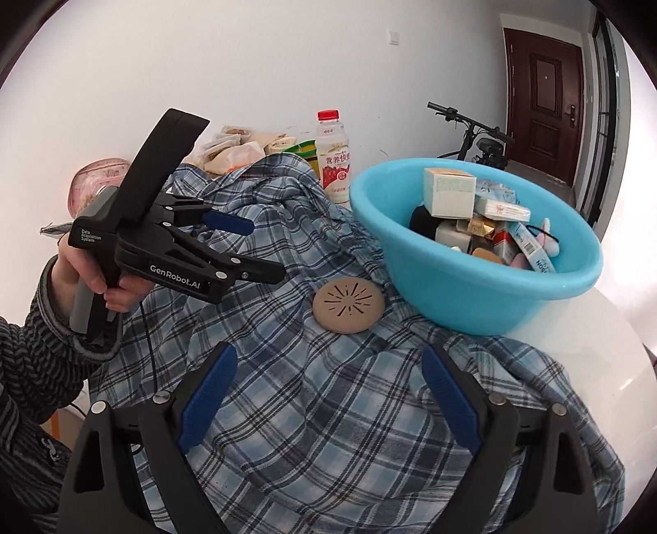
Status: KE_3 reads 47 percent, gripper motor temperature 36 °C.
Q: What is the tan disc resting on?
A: Crumpled plaid fabric
Q: How wide is the round tan disc at pixel (349, 304) from the gripper's point of view? Answer in a sentence.
A: Width-wise, the round tan disc at pixel (349, 304) comes in at 0.081 metres.
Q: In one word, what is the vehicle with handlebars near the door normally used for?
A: Riding
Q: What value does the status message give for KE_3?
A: The status message gives KE_3 as 47 percent.
Q: Say which is more distant from the camera: the light blue plastic bowl at pixel (472, 304) or the round tan disc at pixel (349, 304). Answer in a sentence.
A: Checking the light blue plastic bowl at pixel (472, 304) against the round tan disc at pixel (349, 304), the farther from the camera turns out to be the round tan disc.
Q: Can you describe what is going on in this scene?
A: A hand on the left holds a black GenRobot gripper device over a table covered with crumpled plaid fabric. A round tan disc rests on the fabric, and a blue basin full of small boxes and other items stands to the right. Behind them are a bottle, some bagged items, a bicycle and a dark brown door.
